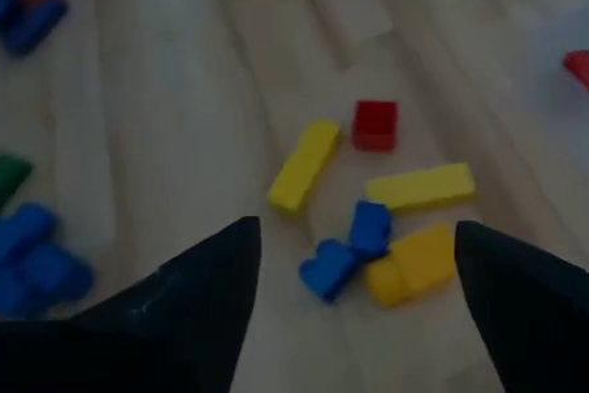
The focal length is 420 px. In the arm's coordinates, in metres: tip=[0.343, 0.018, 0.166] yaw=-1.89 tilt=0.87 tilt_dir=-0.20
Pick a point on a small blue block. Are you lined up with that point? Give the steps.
Small blue block: pixel (51, 270)
Going straight down, the gripper lands at: (380, 327)
Gap right in the image ~ -0.211 m
Gap up in the image ~ 0.033 m
Image right, in the arm's axes = (cos(yaw), sin(yaw)) = (cos(-1.89), sin(-1.89)) = (-0.314, -0.949)
Image up, in the arm's axes = (-sin(yaw), cos(yaw)) = (0.949, -0.314)
Move = gap right * image right + gap up * image up = -0.211 * (-0.314, -0.949) + 0.033 * (0.949, -0.314) = (0.098, 0.190) m
New position = tip + move = (0.343, 0.018) + (0.098, 0.190) = (0.441, 0.208) m
Distance to move = sqrt(0.098**2 + 0.190**2) = 0.214 m
Lined up (within 0.02 m)? 0.214 >= 0.02, so no
